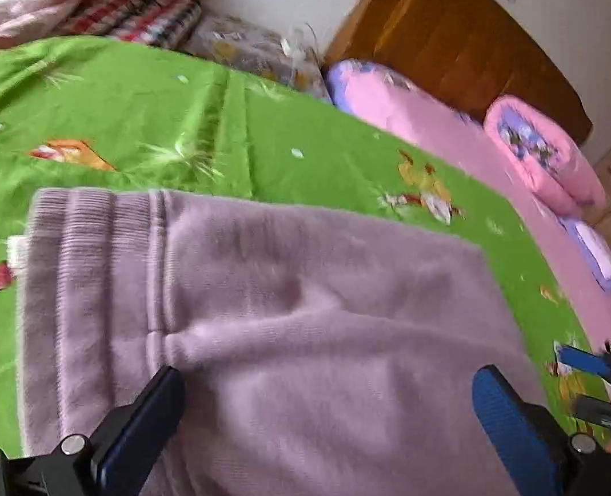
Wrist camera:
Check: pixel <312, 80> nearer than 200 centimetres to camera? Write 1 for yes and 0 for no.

1

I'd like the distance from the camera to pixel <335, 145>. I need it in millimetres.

roughly 382 millimetres

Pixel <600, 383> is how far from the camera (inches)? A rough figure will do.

roughly 14 inches

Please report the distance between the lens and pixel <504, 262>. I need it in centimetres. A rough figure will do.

roughly 43 centimetres

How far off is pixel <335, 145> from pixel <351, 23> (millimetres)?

roughly 1227 millimetres

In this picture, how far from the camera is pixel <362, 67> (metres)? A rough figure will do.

roughly 1.21 metres

